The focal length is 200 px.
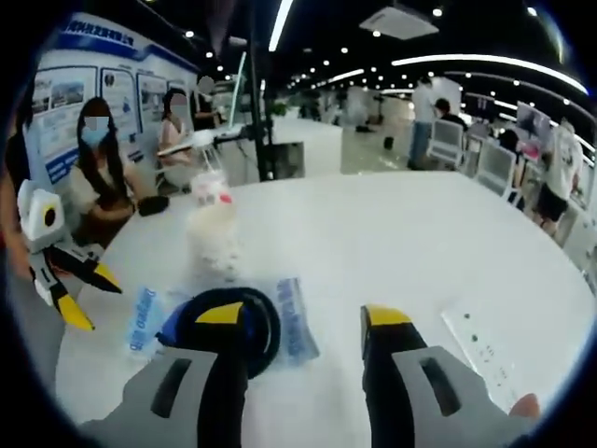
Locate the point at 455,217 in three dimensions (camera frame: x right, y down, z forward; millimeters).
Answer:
(339, -4, 346)

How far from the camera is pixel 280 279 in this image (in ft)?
0.781

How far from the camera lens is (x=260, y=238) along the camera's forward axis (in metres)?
0.312

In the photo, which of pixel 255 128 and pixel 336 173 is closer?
pixel 255 128

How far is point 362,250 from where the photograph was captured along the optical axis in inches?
11.00

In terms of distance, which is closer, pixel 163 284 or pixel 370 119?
pixel 163 284

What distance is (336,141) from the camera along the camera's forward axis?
5.916 feet

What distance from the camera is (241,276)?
0.793ft

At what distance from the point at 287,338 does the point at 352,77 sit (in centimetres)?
546.2

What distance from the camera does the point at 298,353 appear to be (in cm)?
13.9

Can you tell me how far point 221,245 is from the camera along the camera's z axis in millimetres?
205

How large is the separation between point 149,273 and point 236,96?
1.588ft

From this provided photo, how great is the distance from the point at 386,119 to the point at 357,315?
518.2 cm

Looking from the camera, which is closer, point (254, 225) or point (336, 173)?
point (254, 225)

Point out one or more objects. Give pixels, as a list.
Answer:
- white remote [485,355]

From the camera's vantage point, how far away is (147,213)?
389mm

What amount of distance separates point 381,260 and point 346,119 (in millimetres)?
5136

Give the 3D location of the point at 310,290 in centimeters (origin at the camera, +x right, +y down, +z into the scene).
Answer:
(0.8, 8.3, 22.3)
